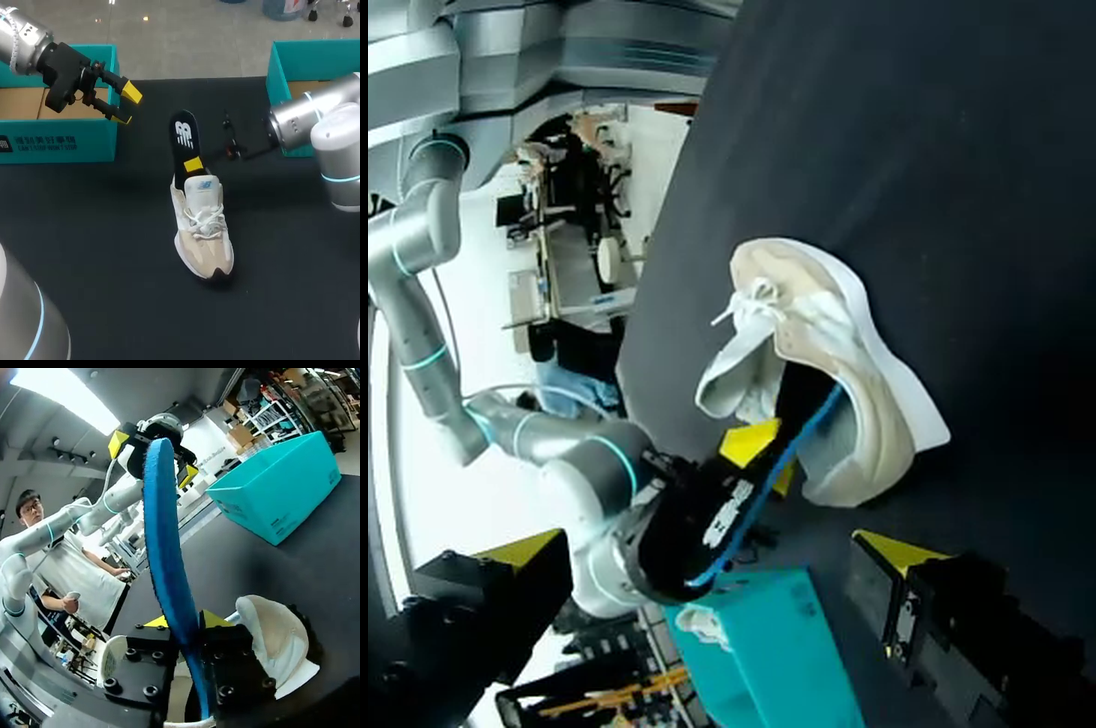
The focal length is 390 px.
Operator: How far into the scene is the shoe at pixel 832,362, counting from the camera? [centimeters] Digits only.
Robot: 28
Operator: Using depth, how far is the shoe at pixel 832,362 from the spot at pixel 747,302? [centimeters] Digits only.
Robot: 9
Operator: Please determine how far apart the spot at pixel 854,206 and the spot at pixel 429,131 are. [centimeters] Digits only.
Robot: 76
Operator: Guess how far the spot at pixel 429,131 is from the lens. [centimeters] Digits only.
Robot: 48
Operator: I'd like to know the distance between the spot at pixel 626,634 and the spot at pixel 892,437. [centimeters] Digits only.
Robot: 277
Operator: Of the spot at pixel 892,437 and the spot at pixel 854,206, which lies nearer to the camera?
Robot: spot at pixel 892,437
